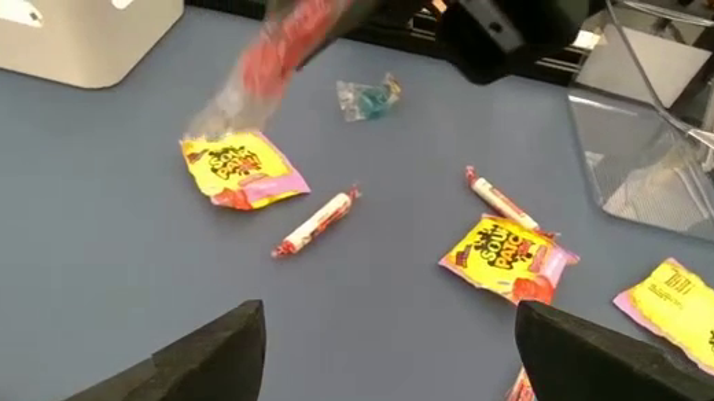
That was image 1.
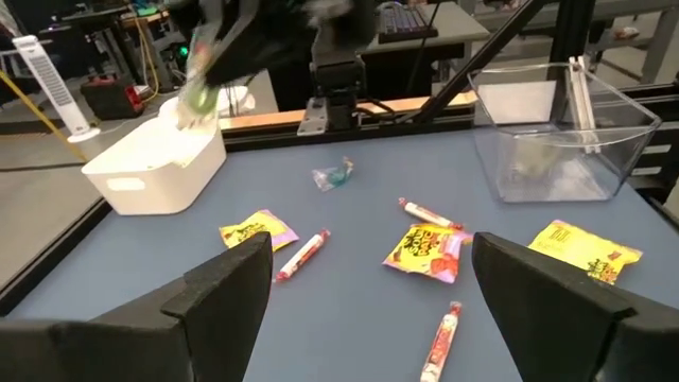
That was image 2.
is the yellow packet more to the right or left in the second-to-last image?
right

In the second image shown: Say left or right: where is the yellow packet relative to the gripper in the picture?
right

